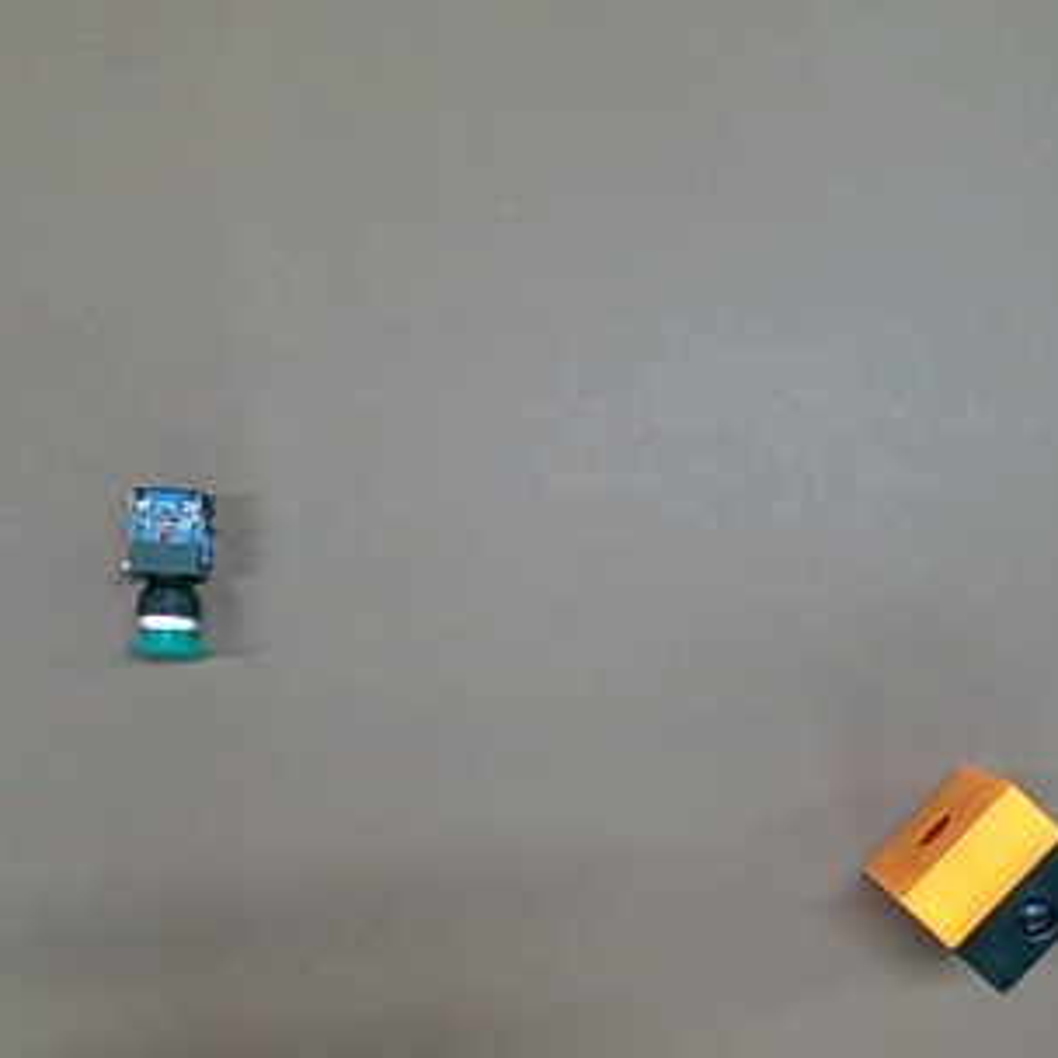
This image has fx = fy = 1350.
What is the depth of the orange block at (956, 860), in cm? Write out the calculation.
Physical span ≈ 7.2 cm
Edge pixels: (910, 910), (1022, 791)
Span in pixels = √((1022 - 910)² + (910 - 791)²) = 163 px
Depth = focal length × physical span / span in pixels = 1350 × 7.2 / 163 = 59.6 cm
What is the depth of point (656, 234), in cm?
64.2
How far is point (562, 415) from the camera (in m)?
0.651
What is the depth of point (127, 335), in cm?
64.8
